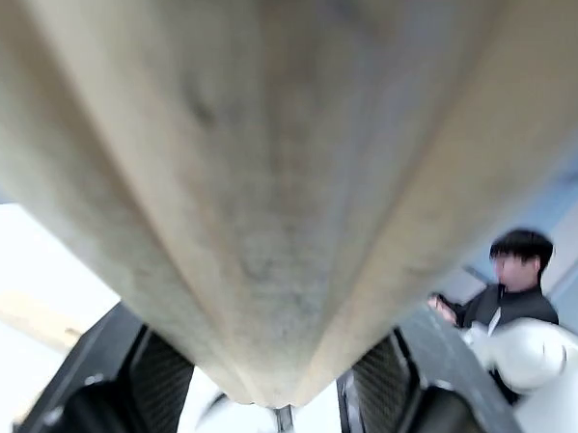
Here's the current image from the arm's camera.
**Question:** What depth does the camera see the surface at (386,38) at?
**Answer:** 0.030 m

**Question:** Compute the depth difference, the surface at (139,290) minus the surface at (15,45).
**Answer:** 0.021 m

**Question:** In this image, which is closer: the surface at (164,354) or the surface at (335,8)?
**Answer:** the surface at (335,8)

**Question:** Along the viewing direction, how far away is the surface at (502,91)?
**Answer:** 0.034 m

